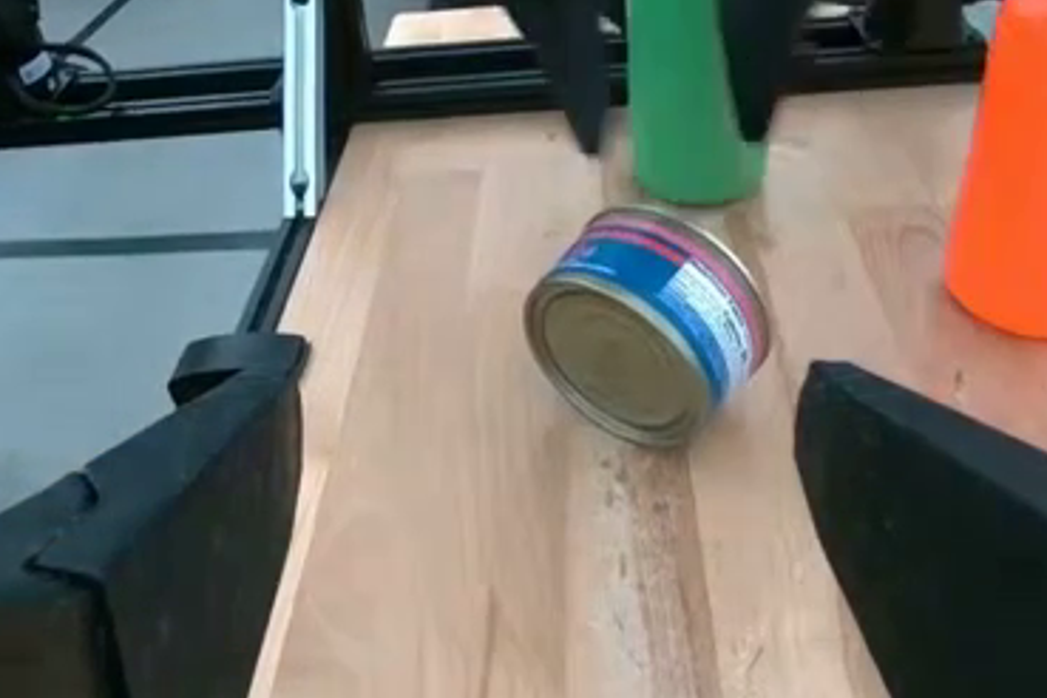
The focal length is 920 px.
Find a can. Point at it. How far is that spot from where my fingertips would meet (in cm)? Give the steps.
Where the fingertips would meet: pixel (543, 389), depth ≈ 10.9 cm
Can: pixel (651, 324), depth ≈ 31.2 cm
Forward = object depth - fingertip depth = 31.2 - 10.9 = 20.3 cm
Right of the fingertips ≈ 5.6 cm
Down from the fingertips ≈ 1.3 cm
Total distance = sqrt(forward^2 + right^2 + down^2) = sqrt(20.3^2 + 5.6^2 + 1.3^2) = 21.1 cm
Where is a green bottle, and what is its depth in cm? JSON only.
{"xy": [693, 95], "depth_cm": 44.7}
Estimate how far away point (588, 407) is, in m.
0.36
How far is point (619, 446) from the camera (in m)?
0.36
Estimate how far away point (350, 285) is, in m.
0.46
